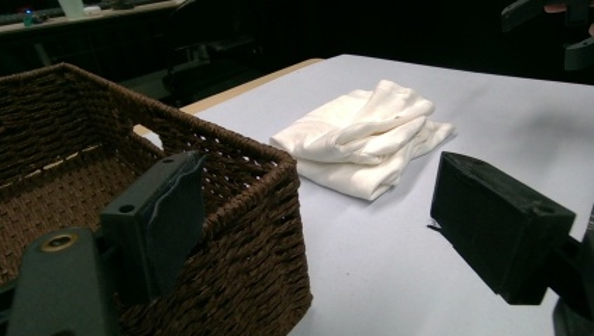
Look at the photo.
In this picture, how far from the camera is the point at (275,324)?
about 0.184 m
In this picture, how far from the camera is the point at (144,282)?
about 0.068 m
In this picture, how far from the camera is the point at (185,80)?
about 1.339 m
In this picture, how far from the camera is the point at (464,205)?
about 0.085 m
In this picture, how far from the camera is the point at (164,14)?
about 1.072 m
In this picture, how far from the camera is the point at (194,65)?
about 1.531 m
